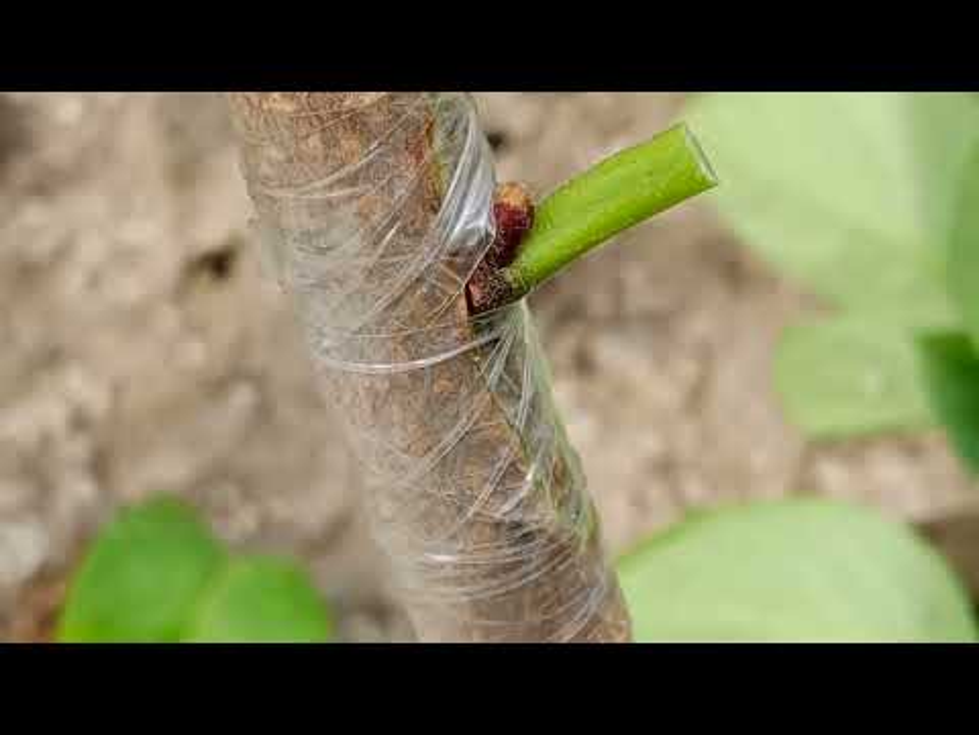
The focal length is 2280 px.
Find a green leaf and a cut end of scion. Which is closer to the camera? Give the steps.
Green leaf: pixel (853, 374), depth ≈ 28.0 cm
Cut end of scion: pixel (586, 213), depth ≈ 13.2 cm
Compare the depths: 13.2 < 28.0
Closer: cut end of scion
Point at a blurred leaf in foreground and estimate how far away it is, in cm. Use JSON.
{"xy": [141, 576], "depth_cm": 26.9}
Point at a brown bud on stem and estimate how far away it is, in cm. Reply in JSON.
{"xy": [502, 248], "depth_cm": 13.6}
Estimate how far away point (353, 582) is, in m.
0.300
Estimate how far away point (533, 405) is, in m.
0.147
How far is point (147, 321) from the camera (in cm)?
27.3
